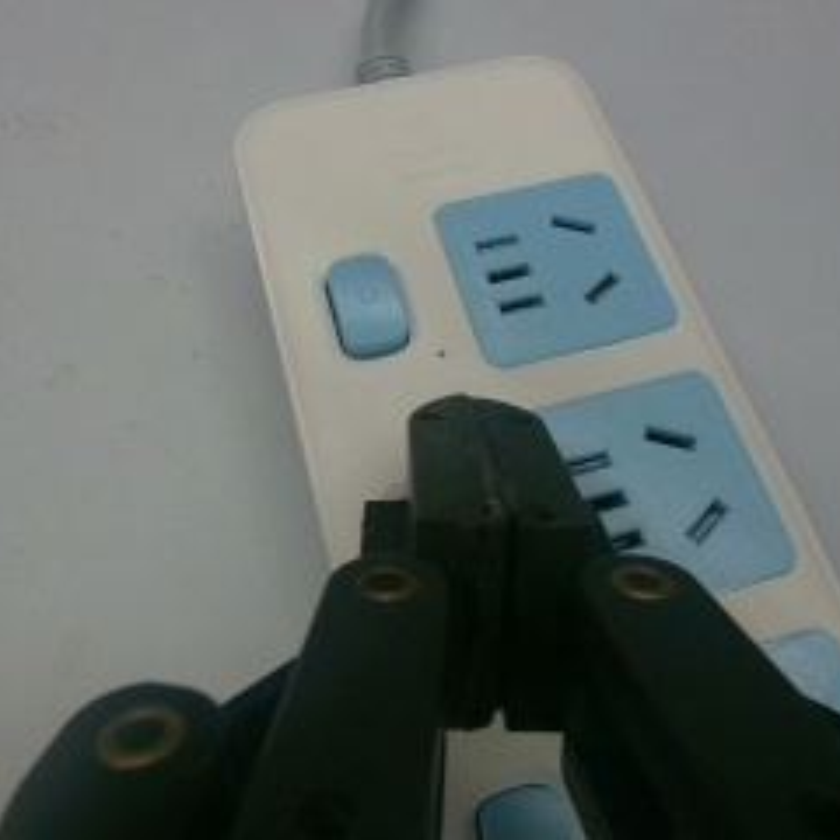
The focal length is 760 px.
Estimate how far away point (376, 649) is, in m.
0.06
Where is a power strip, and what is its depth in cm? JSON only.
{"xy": [470, 271], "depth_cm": 13.0}
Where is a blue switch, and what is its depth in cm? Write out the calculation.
Pixel: (369, 313)
Edge pixels: (335, 315), (399, 297)
Size in the image = √((399 - 335)² + (315 - 297)²) = 66 px
Physical size ≈ 1.1 cm
Distance = focal length × physical size / size in the image = 760 × 1.1 / 66 = 12.7 cm
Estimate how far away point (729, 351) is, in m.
0.16
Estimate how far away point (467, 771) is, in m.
0.10
